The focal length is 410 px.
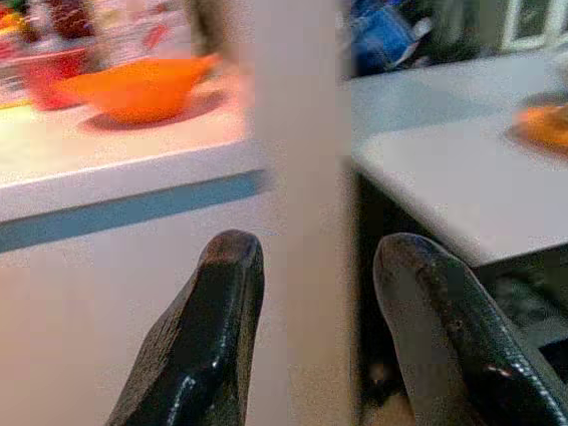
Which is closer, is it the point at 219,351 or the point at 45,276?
the point at 219,351

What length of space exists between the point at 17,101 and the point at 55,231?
0.45 meters

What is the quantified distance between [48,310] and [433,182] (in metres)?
0.44

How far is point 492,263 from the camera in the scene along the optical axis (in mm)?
324

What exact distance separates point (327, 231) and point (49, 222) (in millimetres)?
287

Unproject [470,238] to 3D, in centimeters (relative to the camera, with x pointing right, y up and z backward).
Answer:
(16.2, -2.2, -35.2)

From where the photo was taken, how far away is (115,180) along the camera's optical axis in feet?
1.24

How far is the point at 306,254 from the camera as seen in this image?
18.85 inches

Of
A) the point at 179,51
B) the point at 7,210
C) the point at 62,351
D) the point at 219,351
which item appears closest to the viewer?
the point at 219,351

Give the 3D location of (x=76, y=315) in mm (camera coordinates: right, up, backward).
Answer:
(-230, -114, -452)

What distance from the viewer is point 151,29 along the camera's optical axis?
2.040ft

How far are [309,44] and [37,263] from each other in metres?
0.34

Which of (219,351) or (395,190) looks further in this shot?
(395,190)

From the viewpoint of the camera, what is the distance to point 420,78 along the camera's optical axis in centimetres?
88.7

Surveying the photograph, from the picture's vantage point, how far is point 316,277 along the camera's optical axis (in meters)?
0.50

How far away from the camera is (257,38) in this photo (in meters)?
0.35

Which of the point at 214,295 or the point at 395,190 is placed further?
the point at 395,190

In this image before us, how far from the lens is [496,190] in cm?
42.0

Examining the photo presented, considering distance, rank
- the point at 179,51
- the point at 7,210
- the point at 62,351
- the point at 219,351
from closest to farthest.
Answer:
the point at 219,351, the point at 7,210, the point at 62,351, the point at 179,51

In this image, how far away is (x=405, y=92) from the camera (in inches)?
32.48

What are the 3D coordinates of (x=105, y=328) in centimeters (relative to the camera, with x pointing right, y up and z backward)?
(-20.5, -13.3, -46.8)

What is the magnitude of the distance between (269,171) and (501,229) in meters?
0.22

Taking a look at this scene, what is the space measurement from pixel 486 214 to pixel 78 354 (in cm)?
47.5
